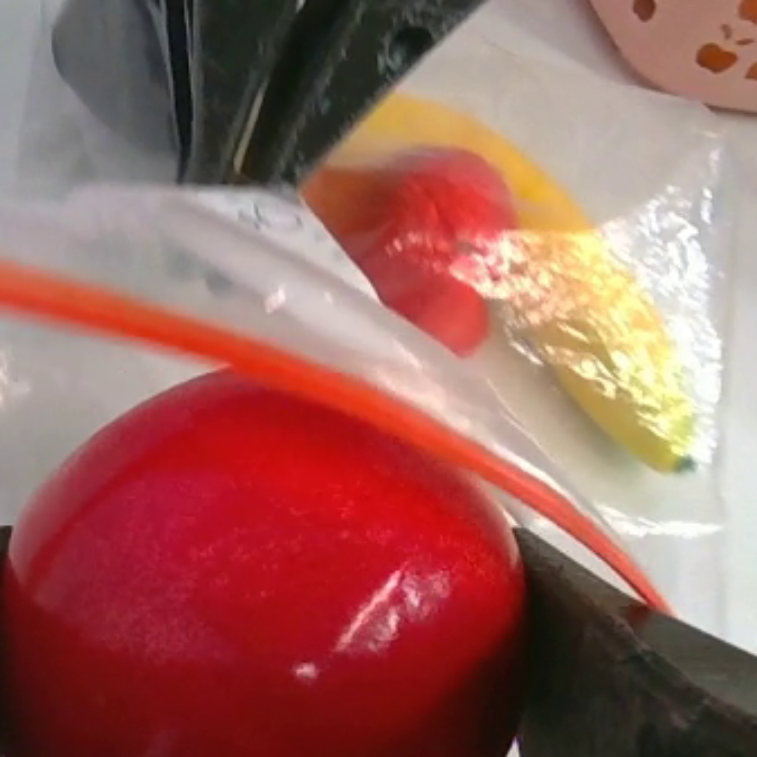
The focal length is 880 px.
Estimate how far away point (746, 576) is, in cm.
24.8
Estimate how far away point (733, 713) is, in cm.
7.5
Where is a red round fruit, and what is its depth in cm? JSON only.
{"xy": [261, 632], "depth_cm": 9.9}
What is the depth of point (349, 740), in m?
0.10
